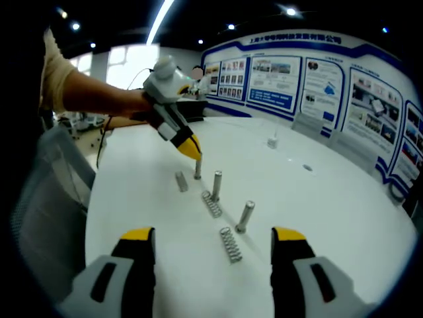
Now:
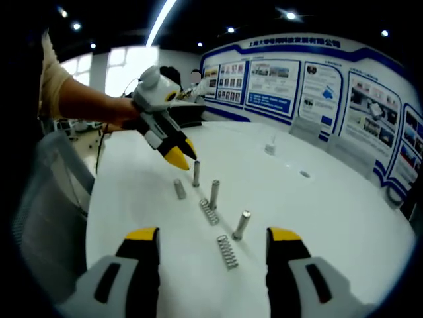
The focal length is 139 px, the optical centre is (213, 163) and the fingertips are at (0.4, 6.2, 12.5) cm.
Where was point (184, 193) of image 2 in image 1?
[186, 186]
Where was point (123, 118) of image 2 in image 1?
[133, 110]
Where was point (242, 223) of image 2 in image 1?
[245, 215]
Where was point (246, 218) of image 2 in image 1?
[249, 209]
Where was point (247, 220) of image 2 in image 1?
[251, 212]
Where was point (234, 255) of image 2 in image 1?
[238, 248]
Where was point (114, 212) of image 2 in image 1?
[114, 207]
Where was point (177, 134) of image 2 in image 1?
[185, 128]
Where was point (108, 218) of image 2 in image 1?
[109, 214]
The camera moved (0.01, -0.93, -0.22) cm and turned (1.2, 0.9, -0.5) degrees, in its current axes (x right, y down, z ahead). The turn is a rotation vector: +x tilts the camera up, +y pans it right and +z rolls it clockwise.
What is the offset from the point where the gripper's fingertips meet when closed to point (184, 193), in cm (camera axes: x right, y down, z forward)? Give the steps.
Same point in image 1: (186, 186)
Lens distortion: small
With the camera's turn undone = (186, 186) rotated by (-1.2, -0.9, 0.5) degrees = (183, 189)
Disparity in y = 189 - 193 = -4 px, too small to triangulate
Depth by eye ≈ 26.5 cm
Right of the camera ≈ -5.8 cm
Down from the camera ≈ 5.9 cm
Offset = (right, down, depth) - fingertips = (-5.8, 5.9, 26.5) - (0.4, 6.2, 12.5) = (-6.2, -0.3, 14.0) cm
Would closing now pinch that exact spot? no
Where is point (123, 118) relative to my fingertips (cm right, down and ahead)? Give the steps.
Same point in image 1: (133, 110)
Lens distortion: too large to triangulate
Depth by eye ≈ 21.3 cm
Right of the camera ≈ -16.9 cm
Down from the camera ≈ -8.5 cm
Offset = (right, down, depth) - fingertips = (-16.9, -8.5, 21.3) - (0.4, 6.2, 12.5) = (-17.3, -14.7, 8.8) cm
Would closing now pinch that exact spot? no
